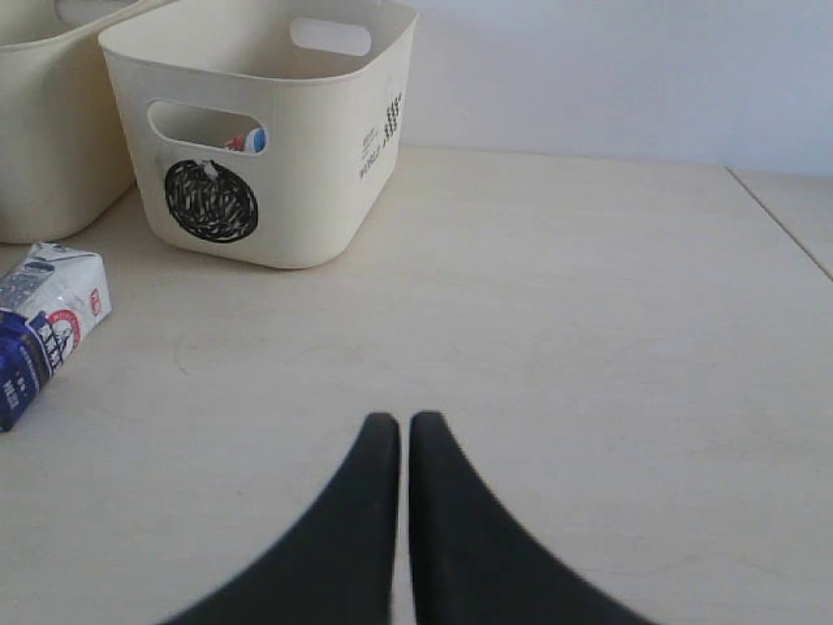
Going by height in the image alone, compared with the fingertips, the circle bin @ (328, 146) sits higher.
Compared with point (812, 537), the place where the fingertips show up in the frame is higher.
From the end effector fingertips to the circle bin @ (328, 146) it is 12 in.
